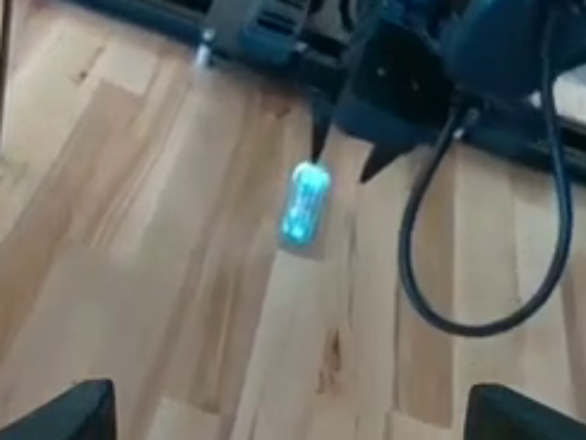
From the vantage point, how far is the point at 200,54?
66.3 cm

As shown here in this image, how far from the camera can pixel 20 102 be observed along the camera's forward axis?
561mm

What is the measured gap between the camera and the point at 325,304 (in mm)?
519

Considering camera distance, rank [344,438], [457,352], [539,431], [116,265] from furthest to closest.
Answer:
[457,352], [116,265], [344,438], [539,431]

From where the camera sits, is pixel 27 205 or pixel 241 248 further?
pixel 241 248

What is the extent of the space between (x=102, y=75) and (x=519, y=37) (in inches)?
13.44

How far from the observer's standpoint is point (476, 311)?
22.07 inches

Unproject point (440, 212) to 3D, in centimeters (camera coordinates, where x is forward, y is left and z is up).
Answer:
(62.9, -11.5, 0.4)

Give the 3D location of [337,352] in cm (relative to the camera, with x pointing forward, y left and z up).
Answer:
(49.3, -2.7, -8.4)

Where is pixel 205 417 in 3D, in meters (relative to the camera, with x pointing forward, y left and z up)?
(0.428, 0.050, -0.111)

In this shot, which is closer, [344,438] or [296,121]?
[344,438]

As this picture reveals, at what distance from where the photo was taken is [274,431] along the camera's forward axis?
1.430 feet

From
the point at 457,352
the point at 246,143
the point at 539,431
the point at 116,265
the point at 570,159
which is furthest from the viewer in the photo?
the point at 570,159

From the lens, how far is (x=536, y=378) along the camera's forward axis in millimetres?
533

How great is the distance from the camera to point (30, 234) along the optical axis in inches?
18.86

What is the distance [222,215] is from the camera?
0.547 metres

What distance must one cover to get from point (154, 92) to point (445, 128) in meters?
0.251

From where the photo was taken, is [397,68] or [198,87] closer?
[397,68]

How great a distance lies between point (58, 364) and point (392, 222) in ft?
0.933

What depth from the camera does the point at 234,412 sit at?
43.6 cm

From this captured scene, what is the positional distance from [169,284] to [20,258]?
93 millimetres

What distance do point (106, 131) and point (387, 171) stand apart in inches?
8.92

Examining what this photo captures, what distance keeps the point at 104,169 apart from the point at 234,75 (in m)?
0.176
